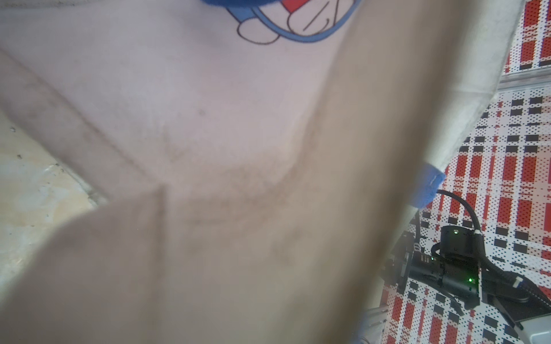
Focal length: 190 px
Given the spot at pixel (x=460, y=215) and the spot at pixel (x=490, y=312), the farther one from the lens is the spot at pixel (x=460, y=215).
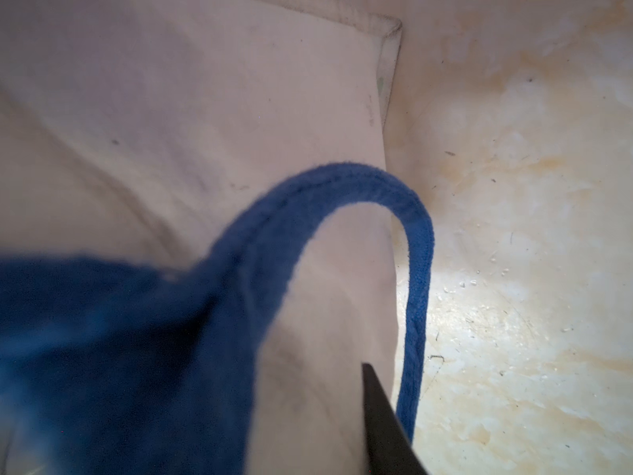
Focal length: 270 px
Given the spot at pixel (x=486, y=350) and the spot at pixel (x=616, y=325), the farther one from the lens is the spot at pixel (x=486, y=350).
